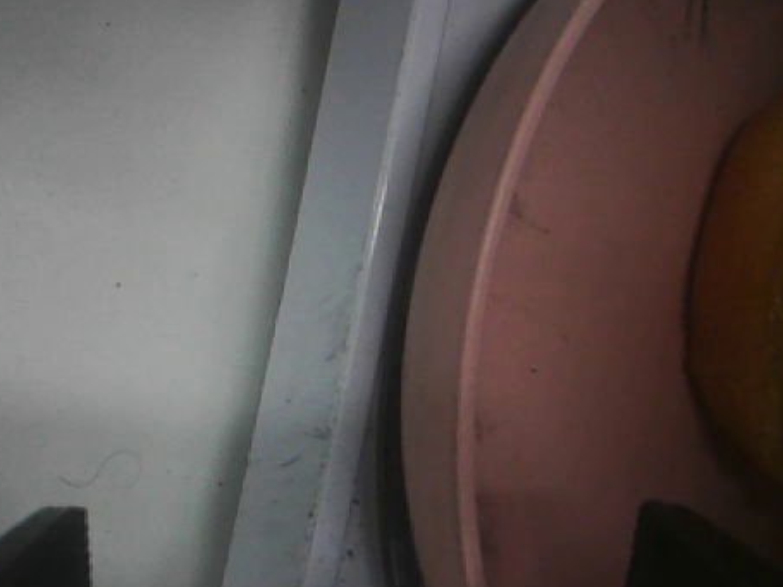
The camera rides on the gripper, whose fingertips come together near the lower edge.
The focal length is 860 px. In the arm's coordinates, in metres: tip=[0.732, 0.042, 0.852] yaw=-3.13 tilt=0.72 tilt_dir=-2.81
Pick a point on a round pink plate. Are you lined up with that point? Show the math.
Round pink plate: pixel (565, 396)
Spot straight below the gripper: (107, 449)
Offset right in the picture ≈ 0.083 m
Offset up in the picture ≈ 0.009 m
Picture right, in the arm's axes = (cos(yaw), sin(yaw)) = (cos(-3.13), sin(-3.13)) = (-1.000, -0.012)
Picture up, in the arm's axes = (-sin(yaw), cos(yaw)) = (0.012, -1.000)
Move = offset right × picture right + offset up × picture up = 0.083 × (-1.000, -0.012) + 0.009 × (0.012, -1.000) = (-0.083, -0.010) m
New position = tip + move = (0.732, 0.042) + (-0.083, -0.010) = (0.649, 0.032) m
Distance to move = √((-0.083)² + (-0.010)²) = 0.084 m
Lined up (within 0.02 m)? 0.084 ≥ 0.02, so no
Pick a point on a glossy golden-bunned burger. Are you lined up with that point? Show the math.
Glossy golden-bunned burger: pixel (775, 308)
Spot straight below the gripper: (107, 449)
Offset right in the picture ≈ 0.124 m
Offset up in the picture ≈ 0.029 m
Picture right, in the arm's axes = (cos(yaw), sin(yaw)) = (cos(-3.13), sin(-3.13)) = (-1.000, -0.012)
Picture up, in the arm's axes = (-sin(yaw), cos(yaw)) = (0.012, -1.000)
Move = offset right × picture right + offset up × picture up = 0.124 × (-1.000, -0.012) + 0.029 × (0.012, -1.000) = (-0.124, -0.030) m
New position = tip + move = (0.732, 0.042) + (-0.124, -0.030) = (0.608, 0.012) m
Distance to move = √((-0.124)² + (-0.030)²) = 0.128 m
Lined up (within 0.02 m)? 0.128 ≥ 0.02, so no
